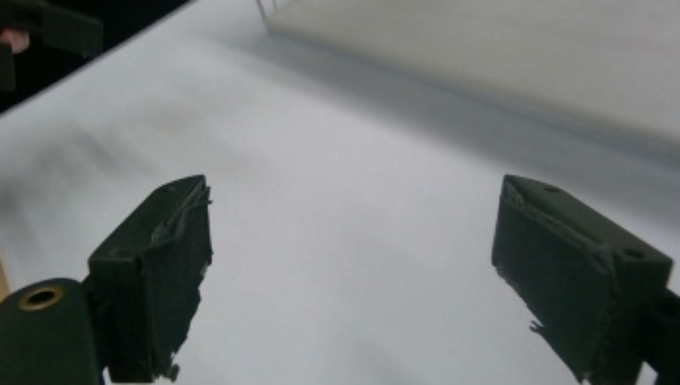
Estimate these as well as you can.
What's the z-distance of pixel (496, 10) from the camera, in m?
~0.317 m
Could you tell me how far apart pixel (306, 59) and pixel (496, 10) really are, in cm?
~15.1 cm
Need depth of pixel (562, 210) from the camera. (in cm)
~8.1 cm
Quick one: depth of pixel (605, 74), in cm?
~24.5 cm
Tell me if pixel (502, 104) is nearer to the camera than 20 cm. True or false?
False
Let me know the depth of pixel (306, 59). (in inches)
~13.8 in
